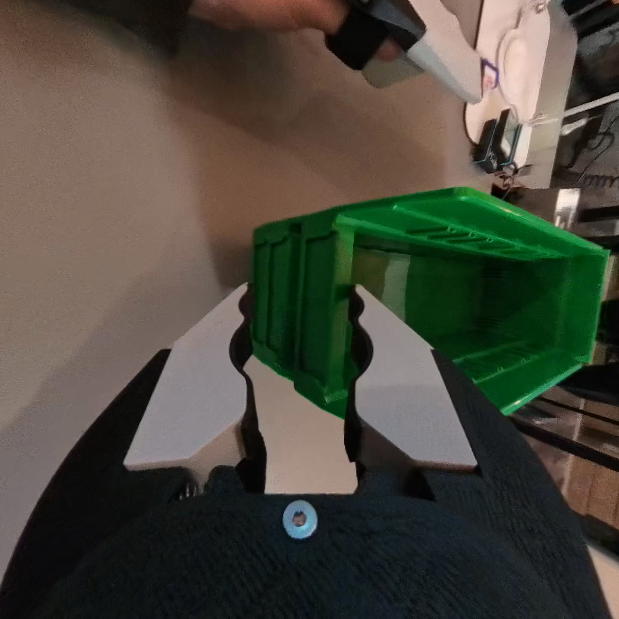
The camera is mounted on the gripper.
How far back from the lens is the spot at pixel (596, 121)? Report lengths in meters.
1.935

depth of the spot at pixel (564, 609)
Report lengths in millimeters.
43

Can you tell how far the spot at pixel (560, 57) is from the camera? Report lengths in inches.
19.3

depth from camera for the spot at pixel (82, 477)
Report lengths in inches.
2.3

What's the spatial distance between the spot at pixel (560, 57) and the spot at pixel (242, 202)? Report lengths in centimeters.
60.8

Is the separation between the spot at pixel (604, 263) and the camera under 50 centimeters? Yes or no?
Yes

